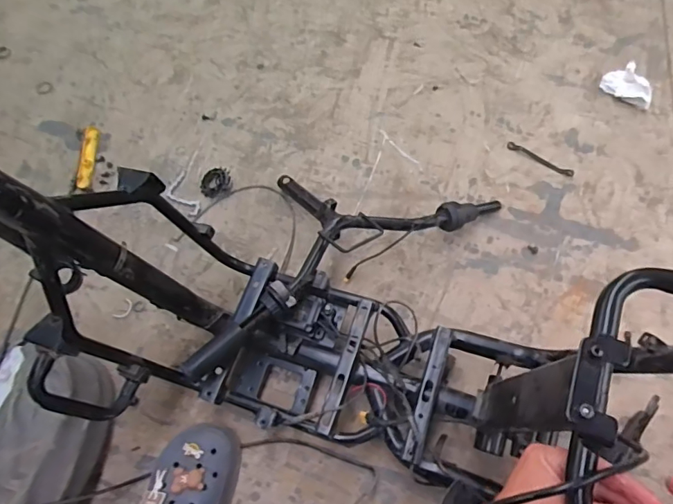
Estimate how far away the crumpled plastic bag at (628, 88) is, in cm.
99.6
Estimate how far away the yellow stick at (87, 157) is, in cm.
89.1
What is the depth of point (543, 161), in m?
0.952
